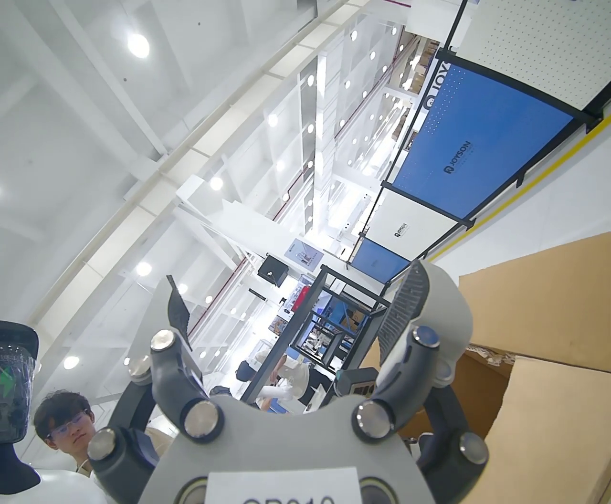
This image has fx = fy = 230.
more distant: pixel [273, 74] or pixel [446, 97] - Pixel [273, 74]
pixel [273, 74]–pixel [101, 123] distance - 2.82 metres
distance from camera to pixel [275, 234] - 4.09 metres
